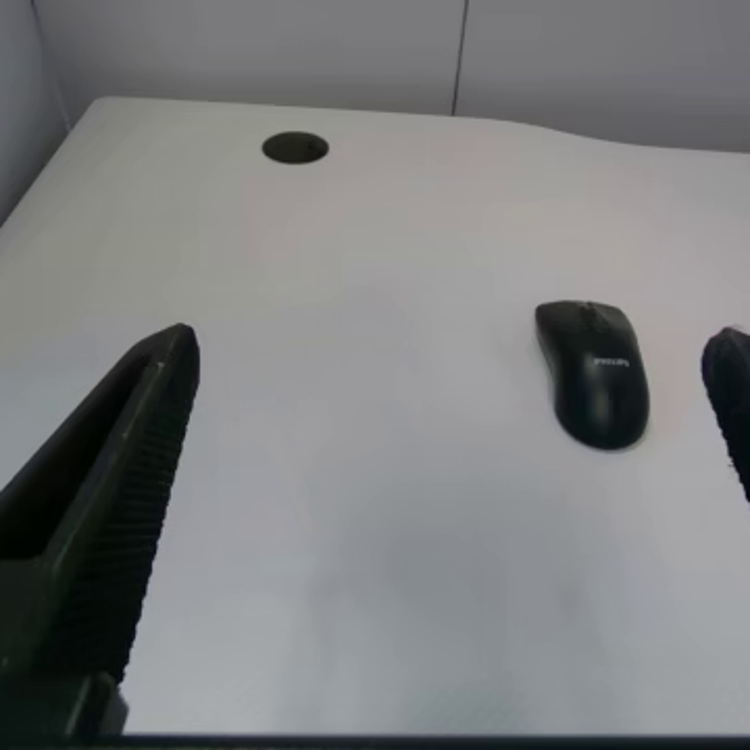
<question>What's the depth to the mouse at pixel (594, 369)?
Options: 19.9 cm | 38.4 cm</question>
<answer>38.4 cm</answer>
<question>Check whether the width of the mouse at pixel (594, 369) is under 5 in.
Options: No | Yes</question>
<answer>Yes</answer>
